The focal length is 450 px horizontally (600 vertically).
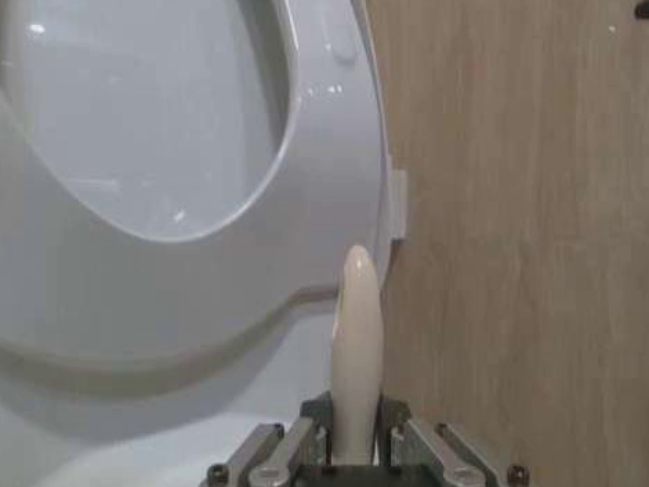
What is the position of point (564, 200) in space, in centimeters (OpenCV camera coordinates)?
(31.0, -4.1, 57.9)

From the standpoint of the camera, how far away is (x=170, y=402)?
0.28 m

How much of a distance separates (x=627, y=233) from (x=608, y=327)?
88 millimetres

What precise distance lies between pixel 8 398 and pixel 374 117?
0.29 m

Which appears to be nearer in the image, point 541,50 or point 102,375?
point 102,375

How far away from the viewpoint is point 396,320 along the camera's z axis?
0.80 metres

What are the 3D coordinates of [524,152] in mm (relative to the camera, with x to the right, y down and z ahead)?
(275, -94, 622)

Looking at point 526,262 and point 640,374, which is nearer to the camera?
point 640,374

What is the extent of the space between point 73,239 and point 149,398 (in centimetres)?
8.5

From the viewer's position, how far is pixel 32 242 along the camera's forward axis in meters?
0.23

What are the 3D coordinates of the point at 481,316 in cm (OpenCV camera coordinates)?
(23.5, 8.4, 67.2)

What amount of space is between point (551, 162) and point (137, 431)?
55.1 centimetres

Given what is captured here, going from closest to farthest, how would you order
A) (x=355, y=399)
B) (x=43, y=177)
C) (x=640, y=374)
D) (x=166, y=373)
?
(x=355, y=399), (x=43, y=177), (x=166, y=373), (x=640, y=374)

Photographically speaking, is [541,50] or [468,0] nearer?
[541,50]

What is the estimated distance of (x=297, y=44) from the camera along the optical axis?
36.4cm

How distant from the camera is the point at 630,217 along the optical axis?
0.52 metres

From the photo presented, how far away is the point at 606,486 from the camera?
531mm

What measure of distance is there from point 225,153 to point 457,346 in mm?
466

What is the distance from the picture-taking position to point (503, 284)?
645 mm

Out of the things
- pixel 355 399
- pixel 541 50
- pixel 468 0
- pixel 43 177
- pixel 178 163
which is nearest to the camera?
pixel 355 399

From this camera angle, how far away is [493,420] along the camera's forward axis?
653 mm

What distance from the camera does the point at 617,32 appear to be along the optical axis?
1.751 ft

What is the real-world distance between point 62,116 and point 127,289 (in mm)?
125
